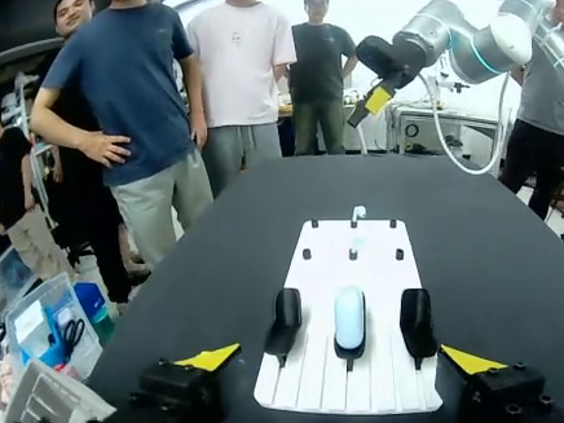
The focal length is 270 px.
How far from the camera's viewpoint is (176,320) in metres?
0.30

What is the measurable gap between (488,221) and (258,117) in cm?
104.3

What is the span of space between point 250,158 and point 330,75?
0.90 metres

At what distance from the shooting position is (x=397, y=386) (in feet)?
0.57

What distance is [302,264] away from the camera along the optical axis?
1.122 ft

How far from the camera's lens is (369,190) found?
54.4 cm

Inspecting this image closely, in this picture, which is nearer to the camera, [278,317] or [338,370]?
[338,370]

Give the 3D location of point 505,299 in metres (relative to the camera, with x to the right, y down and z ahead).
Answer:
(0.255, 0.097, 0.226)

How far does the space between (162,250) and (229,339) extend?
2.484 feet

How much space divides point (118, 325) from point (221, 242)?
21.7cm

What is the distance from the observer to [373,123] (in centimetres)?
283.1

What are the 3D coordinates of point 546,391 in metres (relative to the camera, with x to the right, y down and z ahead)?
(0.228, 0.157, 0.113)

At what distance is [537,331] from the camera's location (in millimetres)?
172

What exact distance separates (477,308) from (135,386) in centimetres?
39.0

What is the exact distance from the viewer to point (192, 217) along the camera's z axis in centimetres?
102.6

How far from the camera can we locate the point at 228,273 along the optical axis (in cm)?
36.8

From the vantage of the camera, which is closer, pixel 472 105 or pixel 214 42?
pixel 214 42

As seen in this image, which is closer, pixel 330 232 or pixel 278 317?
pixel 278 317

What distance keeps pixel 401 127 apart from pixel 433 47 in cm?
209.3

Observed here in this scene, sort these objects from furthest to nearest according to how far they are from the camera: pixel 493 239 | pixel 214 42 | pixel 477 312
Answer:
1. pixel 214 42
2. pixel 493 239
3. pixel 477 312

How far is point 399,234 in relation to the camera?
0.37 meters

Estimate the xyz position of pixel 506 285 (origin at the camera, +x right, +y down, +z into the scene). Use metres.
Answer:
(0.275, 0.085, 0.245)

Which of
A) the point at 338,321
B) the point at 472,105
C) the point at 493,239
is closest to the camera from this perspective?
the point at 338,321
